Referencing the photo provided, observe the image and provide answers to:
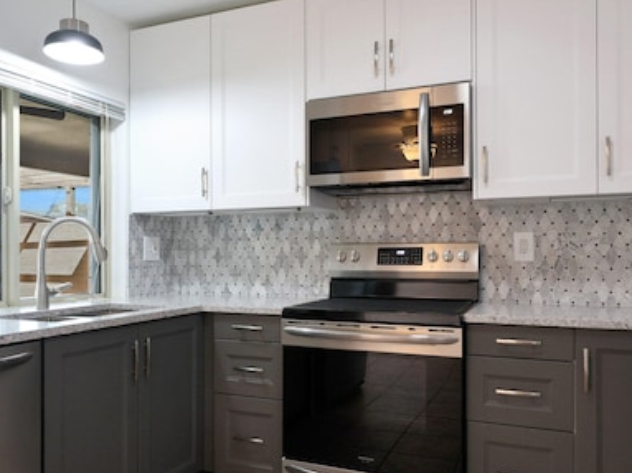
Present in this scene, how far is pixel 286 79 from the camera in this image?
8.98 ft

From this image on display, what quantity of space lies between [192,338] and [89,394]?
0.61m

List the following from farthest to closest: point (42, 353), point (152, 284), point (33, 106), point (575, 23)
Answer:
point (152, 284) → point (33, 106) → point (575, 23) → point (42, 353)

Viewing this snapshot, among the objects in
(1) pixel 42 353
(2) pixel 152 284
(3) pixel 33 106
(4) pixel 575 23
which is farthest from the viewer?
(2) pixel 152 284

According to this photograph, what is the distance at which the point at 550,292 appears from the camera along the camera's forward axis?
255 cm

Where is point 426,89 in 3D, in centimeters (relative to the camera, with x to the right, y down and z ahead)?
(46, -62, 242)

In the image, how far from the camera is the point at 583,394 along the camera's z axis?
198 cm

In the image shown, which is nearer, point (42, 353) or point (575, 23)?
point (42, 353)

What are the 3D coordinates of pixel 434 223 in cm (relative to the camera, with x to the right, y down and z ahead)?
(57, -6, 275)

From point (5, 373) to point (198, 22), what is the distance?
1982 mm

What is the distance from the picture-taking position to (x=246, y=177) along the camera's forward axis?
111 inches

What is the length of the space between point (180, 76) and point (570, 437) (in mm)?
2435

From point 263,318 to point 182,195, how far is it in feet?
2.87

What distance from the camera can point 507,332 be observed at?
2086 millimetres

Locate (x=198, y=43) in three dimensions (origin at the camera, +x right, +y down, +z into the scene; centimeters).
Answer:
(-60, -98, 293)

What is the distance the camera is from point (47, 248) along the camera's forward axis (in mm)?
2567

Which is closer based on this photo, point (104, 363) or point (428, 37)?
point (104, 363)

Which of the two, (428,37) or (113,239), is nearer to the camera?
(428,37)

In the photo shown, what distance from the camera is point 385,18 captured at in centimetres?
254

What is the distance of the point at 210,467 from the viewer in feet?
8.45

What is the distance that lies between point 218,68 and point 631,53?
1.82m

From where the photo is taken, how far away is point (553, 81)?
7.49 ft

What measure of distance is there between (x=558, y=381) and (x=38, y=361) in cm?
177
